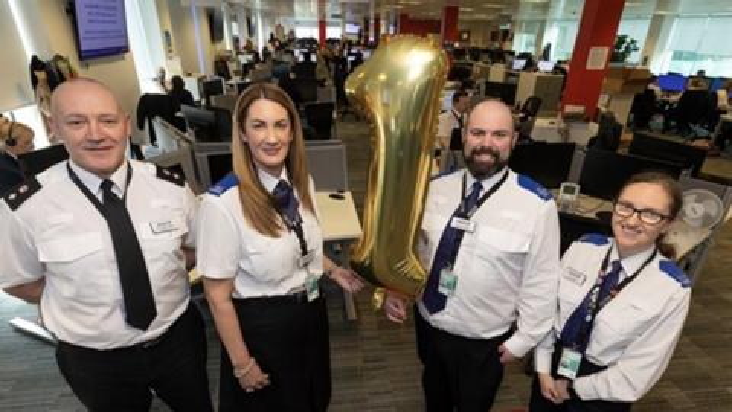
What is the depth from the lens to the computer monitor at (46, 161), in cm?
247.3
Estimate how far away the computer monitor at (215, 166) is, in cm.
257.0
